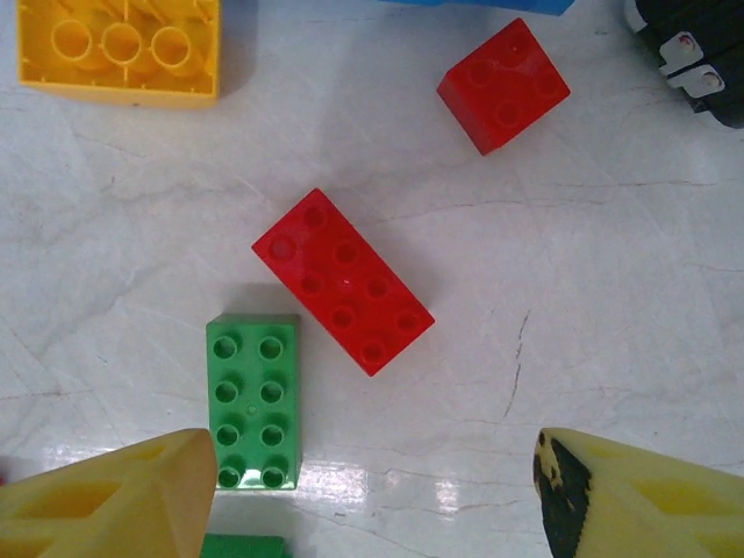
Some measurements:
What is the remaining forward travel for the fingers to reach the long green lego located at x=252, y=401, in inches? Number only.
2.4

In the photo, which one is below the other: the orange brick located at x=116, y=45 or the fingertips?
the fingertips

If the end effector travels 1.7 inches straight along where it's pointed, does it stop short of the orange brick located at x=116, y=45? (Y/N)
Y

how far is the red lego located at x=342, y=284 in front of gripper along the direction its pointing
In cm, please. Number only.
7.4

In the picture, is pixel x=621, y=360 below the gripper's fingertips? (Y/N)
N

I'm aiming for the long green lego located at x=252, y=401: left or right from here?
left

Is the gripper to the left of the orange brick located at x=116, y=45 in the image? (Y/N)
N

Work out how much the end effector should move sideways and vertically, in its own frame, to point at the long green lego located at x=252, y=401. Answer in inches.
left 1.7, then down 1.5

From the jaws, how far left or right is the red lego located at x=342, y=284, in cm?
left 1.0

